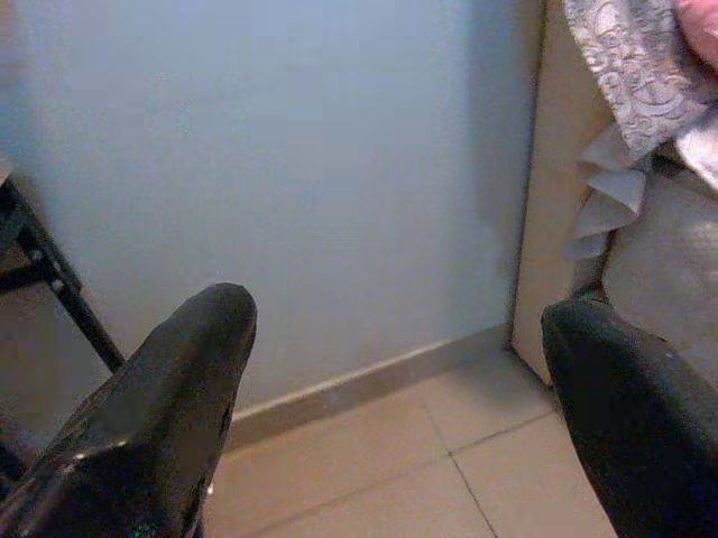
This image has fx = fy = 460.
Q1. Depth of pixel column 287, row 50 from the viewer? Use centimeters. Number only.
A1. 56.8

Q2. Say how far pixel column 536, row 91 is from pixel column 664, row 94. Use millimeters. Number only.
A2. 235

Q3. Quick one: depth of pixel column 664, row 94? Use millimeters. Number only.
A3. 498

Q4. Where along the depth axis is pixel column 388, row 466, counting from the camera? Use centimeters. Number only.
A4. 84.8

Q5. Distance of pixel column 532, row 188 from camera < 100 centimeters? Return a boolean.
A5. True

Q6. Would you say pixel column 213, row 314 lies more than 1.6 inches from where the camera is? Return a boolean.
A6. True

